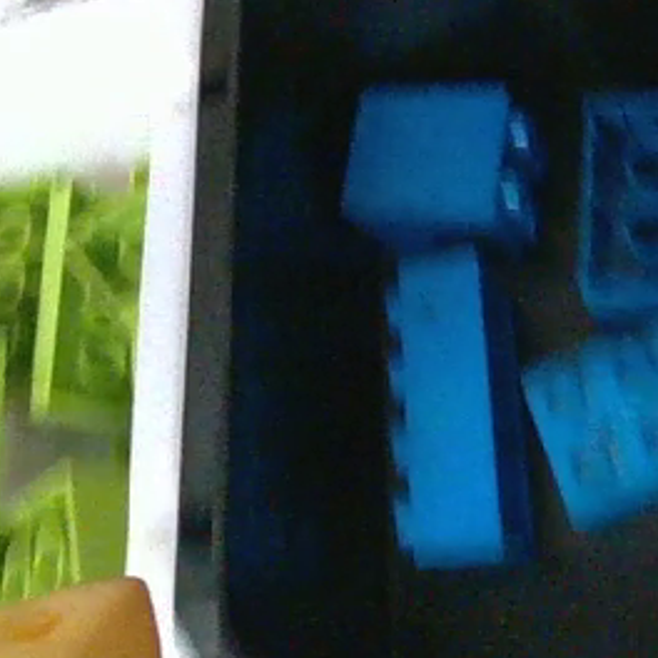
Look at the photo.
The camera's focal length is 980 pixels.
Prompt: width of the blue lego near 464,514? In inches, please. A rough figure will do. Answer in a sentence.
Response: The real-world width of the blue lego near 464,514 is close to 1in.

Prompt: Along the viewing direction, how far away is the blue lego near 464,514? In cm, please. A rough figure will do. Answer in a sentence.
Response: The camera is separated from the blue lego near 464,514 by 20cm.

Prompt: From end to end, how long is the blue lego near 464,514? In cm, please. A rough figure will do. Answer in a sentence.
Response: Taking its longest dimension, the blue lego near 464,514 measures about 7cm.

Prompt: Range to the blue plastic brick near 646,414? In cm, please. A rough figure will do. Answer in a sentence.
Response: The camera is separated from the blue plastic brick near 646,414 by 21cm.

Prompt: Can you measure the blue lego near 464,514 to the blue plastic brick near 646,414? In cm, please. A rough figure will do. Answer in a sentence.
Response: Measured point to point, the blue lego near 464,514 and the blue plastic brick near 646,414 are 4cm apart.

